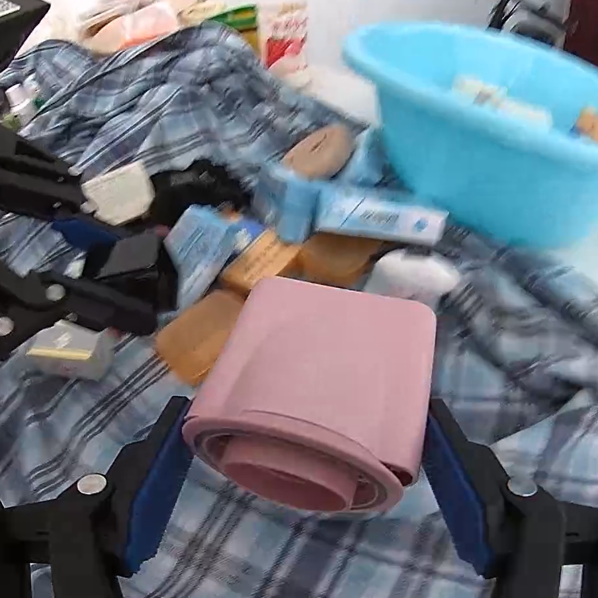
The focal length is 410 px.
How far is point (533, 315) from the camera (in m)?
0.206
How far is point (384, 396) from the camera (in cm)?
9.8
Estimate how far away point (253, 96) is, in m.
0.420
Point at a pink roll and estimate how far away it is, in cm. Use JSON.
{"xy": [319, 384], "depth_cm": 9.6}
